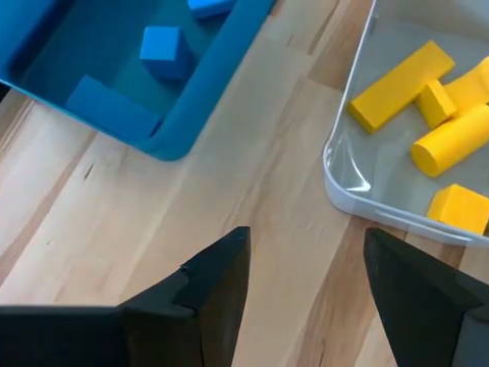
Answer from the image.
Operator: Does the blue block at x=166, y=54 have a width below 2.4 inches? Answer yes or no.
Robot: yes
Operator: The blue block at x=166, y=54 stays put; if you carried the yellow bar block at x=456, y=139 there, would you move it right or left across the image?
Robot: left
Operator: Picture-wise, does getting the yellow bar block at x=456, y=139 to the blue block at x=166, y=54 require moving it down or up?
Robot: up
